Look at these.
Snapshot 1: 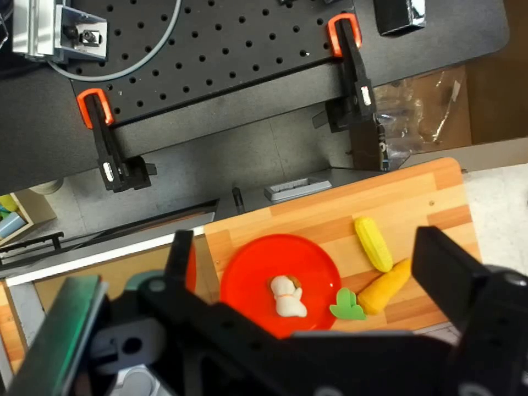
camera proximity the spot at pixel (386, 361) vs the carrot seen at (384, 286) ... the spot at pixel (386, 361)
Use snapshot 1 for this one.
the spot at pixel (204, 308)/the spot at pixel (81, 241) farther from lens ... the spot at pixel (81, 241)
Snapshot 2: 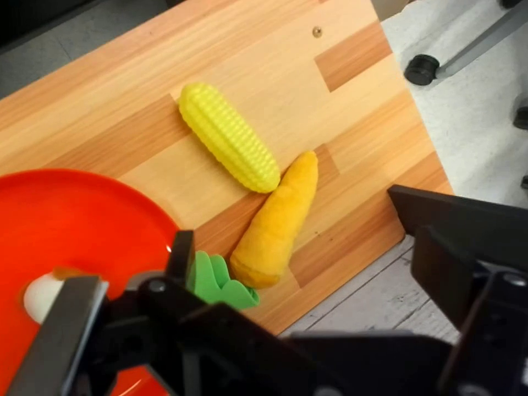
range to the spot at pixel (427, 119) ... 1047 mm
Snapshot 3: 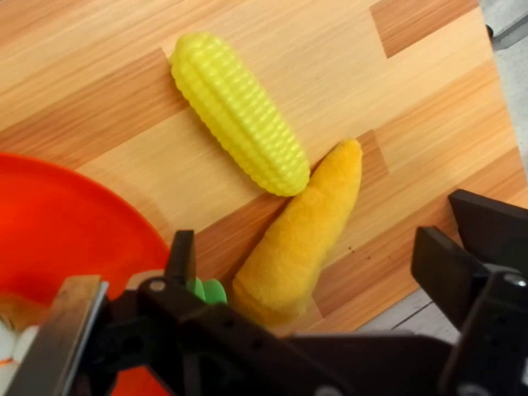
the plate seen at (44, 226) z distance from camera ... 188 mm
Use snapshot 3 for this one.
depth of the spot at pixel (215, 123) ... 182 mm
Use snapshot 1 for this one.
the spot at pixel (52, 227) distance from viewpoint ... 1327 mm
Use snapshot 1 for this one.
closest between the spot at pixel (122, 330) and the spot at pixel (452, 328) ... the spot at pixel (122, 330)
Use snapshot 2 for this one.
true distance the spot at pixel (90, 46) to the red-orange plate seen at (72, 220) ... 737 mm
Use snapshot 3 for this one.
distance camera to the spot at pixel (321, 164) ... 216 mm
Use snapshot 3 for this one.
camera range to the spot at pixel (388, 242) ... 247 mm
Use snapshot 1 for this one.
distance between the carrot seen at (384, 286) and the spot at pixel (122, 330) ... 560 mm
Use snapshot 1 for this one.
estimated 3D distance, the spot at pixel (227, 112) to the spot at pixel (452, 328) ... 468 mm
